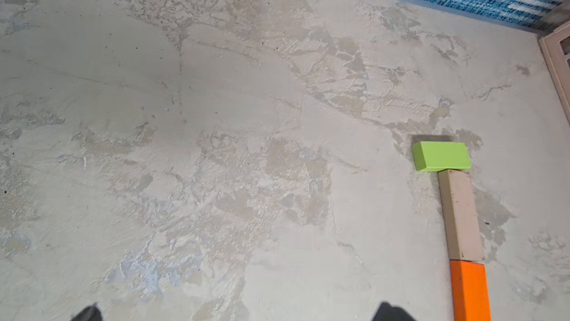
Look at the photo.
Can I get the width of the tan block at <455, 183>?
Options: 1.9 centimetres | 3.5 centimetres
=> 3.5 centimetres
